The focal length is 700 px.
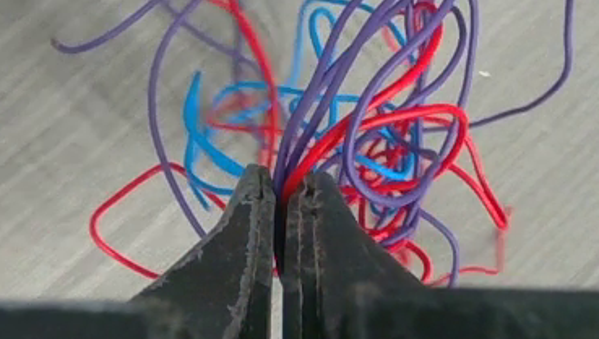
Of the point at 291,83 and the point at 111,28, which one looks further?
the point at 291,83

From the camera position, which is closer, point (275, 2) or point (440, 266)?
point (275, 2)

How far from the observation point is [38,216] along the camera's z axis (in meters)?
0.25

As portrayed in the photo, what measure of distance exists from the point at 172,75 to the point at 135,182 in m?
0.04

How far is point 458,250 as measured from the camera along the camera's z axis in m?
0.34

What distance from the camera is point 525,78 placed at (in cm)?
32.0

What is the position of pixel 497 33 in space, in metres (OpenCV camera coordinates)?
(0.088, -0.061, 0.306)

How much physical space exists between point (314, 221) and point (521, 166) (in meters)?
0.25

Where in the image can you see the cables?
[379,75]

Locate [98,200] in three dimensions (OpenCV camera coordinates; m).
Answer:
(-0.073, 0.011, 0.258)

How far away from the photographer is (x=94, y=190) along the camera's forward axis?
0.840 feet

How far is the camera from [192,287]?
3.30 inches

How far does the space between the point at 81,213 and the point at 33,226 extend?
17 mm

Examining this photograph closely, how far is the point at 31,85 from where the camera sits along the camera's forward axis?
0.772 ft

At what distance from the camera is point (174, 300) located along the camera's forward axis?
3.11 inches

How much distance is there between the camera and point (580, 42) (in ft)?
1.07

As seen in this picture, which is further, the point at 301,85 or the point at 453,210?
the point at 453,210

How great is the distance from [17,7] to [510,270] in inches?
10.09
